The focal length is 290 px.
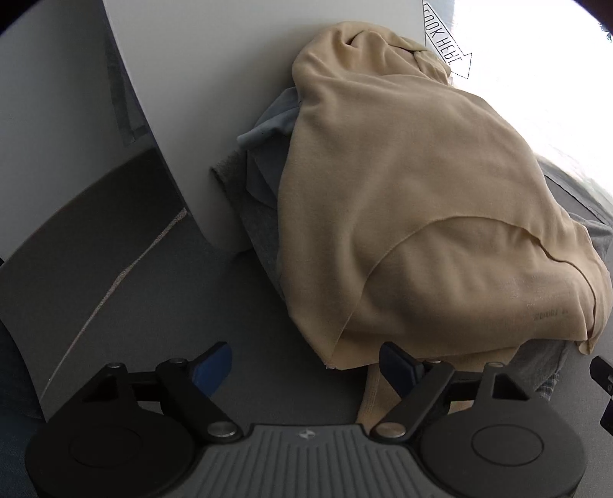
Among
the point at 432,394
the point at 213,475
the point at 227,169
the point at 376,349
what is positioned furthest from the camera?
the point at 227,169

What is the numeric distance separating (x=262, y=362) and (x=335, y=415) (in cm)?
7.7

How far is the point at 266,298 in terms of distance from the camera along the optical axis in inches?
10.68

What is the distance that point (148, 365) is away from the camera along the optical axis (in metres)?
0.241

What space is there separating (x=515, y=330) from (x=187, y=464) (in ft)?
0.590

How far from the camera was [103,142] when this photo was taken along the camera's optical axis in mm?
250

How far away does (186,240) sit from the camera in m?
0.322

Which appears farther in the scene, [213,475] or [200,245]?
[200,245]

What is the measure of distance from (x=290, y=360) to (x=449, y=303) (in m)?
0.140

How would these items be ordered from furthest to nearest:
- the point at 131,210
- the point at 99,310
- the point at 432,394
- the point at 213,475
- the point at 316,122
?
the point at 131,210 → the point at 99,310 → the point at 316,122 → the point at 432,394 → the point at 213,475

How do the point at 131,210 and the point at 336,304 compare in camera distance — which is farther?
the point at 131,210

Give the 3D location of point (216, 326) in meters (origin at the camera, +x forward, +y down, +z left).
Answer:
(0.258, 0.045, 0.085)

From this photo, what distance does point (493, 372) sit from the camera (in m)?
0.081

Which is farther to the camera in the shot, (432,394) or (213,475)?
(432,394)

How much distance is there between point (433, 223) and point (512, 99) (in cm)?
39.4

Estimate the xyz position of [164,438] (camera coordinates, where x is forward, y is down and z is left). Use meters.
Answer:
(0.053, 0.037, 0.033)

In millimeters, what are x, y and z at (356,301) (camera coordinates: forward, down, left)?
(161, 13, -28)

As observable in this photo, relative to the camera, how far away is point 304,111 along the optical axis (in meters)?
0.157

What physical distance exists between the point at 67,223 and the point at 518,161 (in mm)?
469

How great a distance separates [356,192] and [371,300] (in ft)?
0.200

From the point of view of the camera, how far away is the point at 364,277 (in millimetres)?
157

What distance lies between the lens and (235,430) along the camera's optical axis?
0.060 metres

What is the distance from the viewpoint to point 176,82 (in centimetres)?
16.1
